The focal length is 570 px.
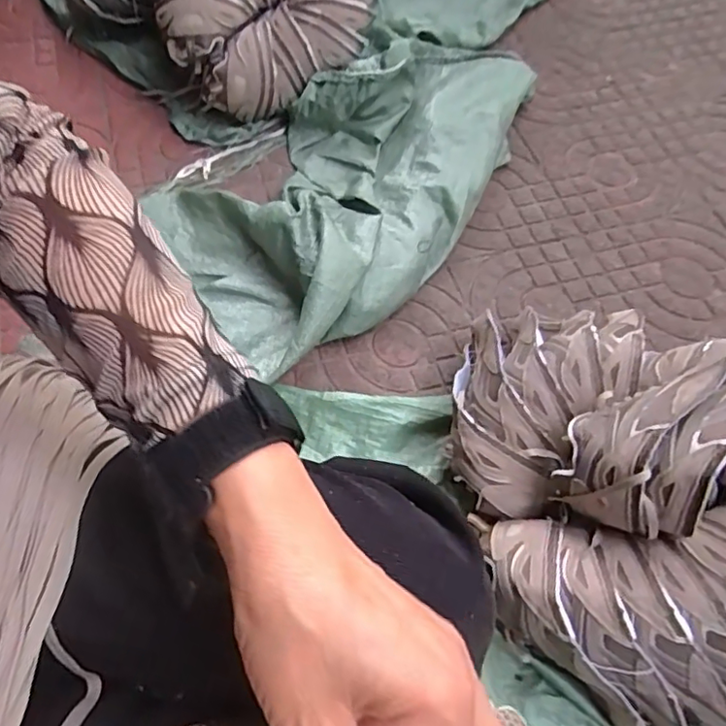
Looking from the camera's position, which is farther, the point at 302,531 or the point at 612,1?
the point at 612,1

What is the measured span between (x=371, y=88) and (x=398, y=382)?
549 millimetres

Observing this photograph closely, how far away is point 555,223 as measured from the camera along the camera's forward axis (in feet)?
3.322

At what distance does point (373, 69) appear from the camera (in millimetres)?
1017

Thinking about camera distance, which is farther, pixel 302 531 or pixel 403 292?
pixel 403 292

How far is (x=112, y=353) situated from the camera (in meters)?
0.210

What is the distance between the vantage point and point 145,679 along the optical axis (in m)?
0.295

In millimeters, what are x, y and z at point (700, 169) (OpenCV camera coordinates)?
(575, -336, 1057)

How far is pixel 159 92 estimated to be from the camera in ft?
3.579

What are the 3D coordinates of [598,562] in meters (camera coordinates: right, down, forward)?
(0.239, 0.206, 0.623)

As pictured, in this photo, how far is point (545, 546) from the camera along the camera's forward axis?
62.9 centimetres

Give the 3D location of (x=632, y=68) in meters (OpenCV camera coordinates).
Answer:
(0.505, -0.562, 1.148)

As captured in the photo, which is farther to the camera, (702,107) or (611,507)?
(702,107)

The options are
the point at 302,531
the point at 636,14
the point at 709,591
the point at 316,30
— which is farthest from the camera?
the point at 636,14

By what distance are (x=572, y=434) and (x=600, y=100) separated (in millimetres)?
794

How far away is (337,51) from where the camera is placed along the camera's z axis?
104.5 cm

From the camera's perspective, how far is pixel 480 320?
79.3cm

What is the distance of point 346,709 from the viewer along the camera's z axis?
0.183 m

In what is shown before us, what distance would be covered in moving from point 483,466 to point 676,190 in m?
0.674

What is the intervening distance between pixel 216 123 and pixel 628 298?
2.573 feet

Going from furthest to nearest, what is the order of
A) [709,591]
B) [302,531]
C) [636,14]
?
1. [636,14]
2. [709,591]
3. [302,531]

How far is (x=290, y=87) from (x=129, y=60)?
0.394 m

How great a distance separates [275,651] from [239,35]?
3.494 feet
